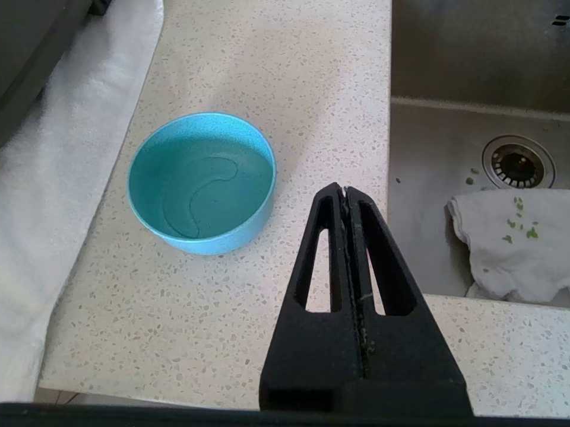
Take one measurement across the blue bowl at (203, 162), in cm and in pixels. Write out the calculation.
Physical size ~ 11.4 cm
Endpoints: (191, 253), (211, 112)
Size in the image = sqrt((211 - 191)**2 + (253 - 112)**2) = 142 px
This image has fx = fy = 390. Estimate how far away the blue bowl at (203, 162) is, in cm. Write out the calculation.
Distance from the camera = focal length * physical size / size in the image = 390 * 11.4 / 142 = 31.3 cm
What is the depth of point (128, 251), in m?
0.323
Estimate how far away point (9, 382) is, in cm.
27.6
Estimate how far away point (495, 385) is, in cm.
28.6
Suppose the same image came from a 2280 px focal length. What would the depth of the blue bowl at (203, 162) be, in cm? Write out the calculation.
Distance from the camera = focal length * physical size / size in the image = 2280 * 11.4 / 142 = 183.0 cm
